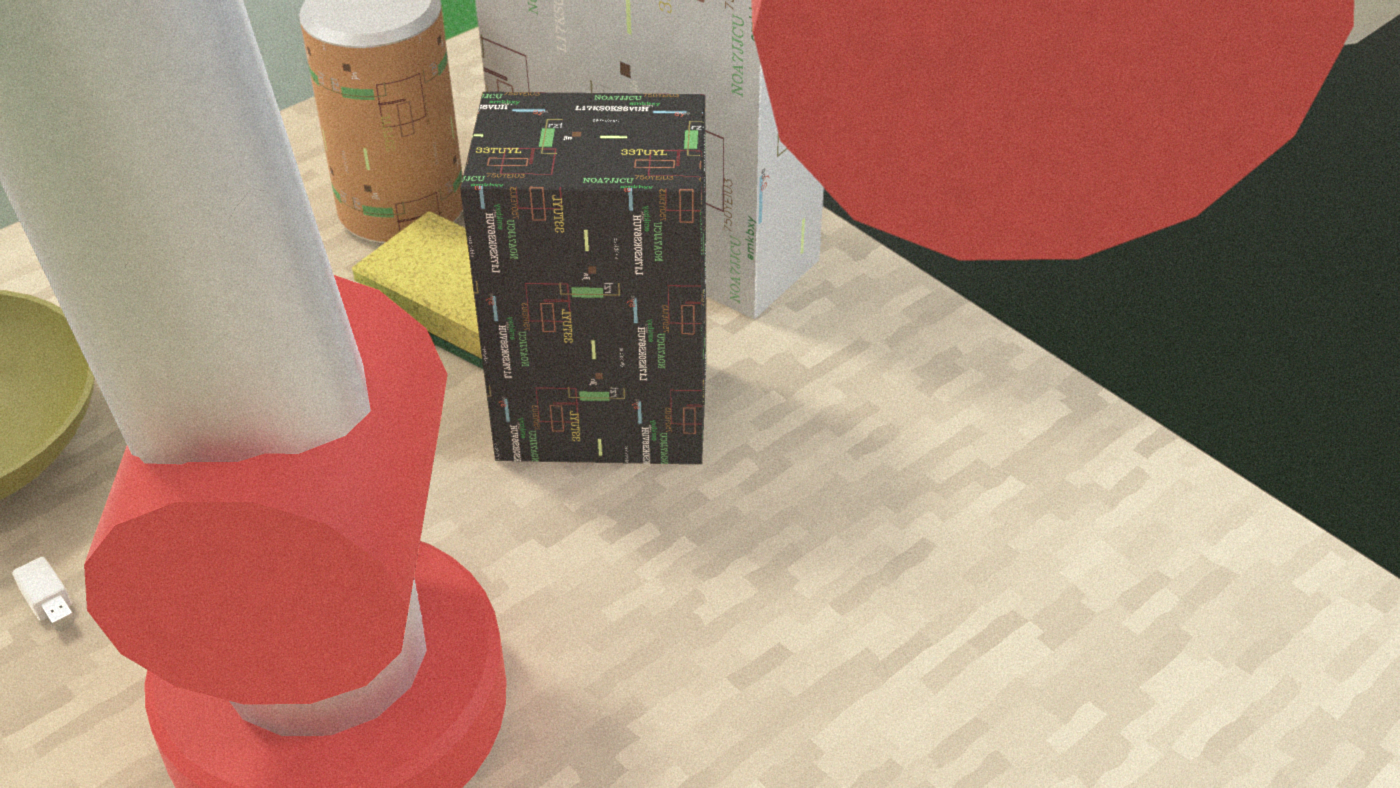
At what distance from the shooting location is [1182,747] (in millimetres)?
621

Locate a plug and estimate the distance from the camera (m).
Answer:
(45, 593), 0.663 m

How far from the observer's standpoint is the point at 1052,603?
672 millimetres

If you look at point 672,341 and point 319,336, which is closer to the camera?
point 319,336

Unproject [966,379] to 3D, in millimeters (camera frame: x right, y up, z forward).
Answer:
(123, 7, 769)

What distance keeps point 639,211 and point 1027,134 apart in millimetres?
356

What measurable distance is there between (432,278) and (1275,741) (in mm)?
420

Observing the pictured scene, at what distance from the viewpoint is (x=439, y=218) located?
819 millimetres

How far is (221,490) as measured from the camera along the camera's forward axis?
0.483 meters

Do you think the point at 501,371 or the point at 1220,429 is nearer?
the point at 501,371

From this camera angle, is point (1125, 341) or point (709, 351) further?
point (1125, 341)

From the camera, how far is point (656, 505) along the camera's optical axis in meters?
0.712

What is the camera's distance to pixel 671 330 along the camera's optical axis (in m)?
0.676

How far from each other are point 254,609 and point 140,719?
153 mm

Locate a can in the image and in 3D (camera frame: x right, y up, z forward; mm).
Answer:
(384, 111), at (-149, 133, 786)

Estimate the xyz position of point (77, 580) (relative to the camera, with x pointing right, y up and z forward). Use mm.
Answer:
(-255, -76, 683)

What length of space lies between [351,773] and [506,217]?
0.702 feet

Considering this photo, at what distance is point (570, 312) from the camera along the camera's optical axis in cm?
67.1

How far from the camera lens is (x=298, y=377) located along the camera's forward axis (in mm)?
487
